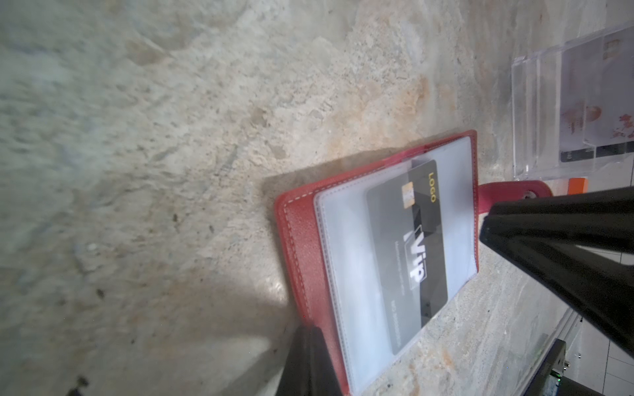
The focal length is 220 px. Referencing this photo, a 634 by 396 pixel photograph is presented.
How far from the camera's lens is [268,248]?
85 millimetres

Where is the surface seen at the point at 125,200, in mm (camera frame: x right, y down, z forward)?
(-50, -3, 62)

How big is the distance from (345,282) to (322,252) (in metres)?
0.02

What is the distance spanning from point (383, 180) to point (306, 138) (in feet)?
0.14

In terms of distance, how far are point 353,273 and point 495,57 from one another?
20.9cm

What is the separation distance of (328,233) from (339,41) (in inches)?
3.08

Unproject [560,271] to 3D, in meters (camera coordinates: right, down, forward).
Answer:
(0.125, 0.028, 0.108)

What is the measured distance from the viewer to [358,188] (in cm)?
9.7

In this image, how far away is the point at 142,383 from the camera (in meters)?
0.07

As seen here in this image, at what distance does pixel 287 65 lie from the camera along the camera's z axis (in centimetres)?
8.4

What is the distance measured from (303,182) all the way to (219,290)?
0.160 ft

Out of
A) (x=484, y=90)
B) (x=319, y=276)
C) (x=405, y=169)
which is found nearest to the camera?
(x=319, y=276)

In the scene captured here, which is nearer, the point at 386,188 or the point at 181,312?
the point at 181,312

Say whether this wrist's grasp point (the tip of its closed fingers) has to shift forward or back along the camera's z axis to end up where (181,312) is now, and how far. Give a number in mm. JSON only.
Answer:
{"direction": "back", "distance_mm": 23}

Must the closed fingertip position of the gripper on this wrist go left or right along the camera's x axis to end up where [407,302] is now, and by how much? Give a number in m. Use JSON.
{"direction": "right", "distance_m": 0.057}

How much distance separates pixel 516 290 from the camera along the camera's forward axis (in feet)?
0.83

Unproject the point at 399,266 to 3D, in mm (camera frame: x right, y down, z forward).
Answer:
(49, 27, 115)

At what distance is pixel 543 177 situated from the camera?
0.705ft

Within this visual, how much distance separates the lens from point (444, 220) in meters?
0.14

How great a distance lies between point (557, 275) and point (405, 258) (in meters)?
0.07

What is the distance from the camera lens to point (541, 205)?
12.0cm

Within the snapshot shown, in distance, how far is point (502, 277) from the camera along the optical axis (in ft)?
0.74

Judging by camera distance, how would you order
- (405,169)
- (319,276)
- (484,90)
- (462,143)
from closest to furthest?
(319,276) → (405,169) → (462,143) → (484,90)

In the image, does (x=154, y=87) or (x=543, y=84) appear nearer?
(x=154, y=87)

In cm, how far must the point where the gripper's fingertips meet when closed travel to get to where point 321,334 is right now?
1.2

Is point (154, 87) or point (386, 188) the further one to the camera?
point (386, 188)

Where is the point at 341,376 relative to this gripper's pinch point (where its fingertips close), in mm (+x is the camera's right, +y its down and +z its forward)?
(18, 21, 9)
